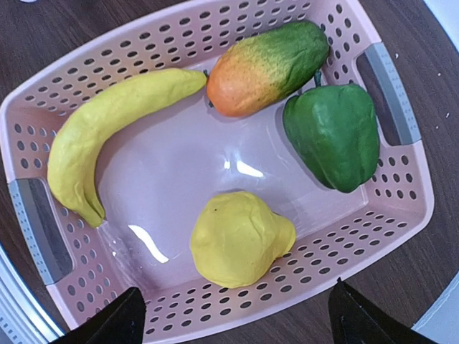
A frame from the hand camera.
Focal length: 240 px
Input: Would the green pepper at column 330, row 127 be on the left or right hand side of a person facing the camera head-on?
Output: Left.
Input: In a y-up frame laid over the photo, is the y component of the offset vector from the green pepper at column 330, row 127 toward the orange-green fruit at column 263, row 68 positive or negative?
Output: Positive.
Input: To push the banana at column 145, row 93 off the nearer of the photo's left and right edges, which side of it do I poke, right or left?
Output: Right.
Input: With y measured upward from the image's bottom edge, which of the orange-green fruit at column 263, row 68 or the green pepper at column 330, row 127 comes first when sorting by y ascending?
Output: The green pepper.
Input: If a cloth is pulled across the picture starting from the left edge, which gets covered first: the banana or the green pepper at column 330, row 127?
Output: The banana.
